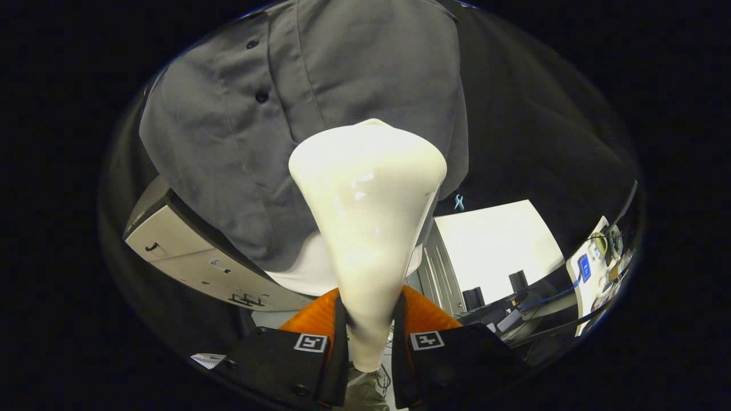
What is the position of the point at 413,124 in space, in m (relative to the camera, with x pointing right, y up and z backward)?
(0.053, 0.120, -0.205)

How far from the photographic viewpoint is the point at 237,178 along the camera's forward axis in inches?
7.30

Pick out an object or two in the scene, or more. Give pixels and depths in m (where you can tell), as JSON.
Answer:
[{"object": "grey shirt", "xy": [296, 114], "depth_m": 0.168}, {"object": "garment steamer", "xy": [365, 229]}]

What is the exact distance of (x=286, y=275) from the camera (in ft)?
1.01

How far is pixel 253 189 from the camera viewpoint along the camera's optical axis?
0.658 feet

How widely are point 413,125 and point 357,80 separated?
95mm

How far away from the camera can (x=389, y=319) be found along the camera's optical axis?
10.4cm

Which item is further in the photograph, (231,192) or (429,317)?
(231,192)

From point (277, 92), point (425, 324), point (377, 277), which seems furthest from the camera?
point (277, 92)

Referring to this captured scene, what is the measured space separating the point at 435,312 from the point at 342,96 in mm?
236

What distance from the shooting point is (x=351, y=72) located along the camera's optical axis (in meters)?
0.14

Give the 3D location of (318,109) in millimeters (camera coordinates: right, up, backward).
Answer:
(-58, 125, -170)

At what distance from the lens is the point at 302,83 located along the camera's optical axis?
0.14 meters

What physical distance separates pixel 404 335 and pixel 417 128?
23.9cm

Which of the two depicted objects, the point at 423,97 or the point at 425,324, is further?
the point at 423,97

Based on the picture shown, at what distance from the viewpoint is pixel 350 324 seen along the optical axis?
0.10 m

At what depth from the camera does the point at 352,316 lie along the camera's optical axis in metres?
0.10

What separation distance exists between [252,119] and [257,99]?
0.092 feet
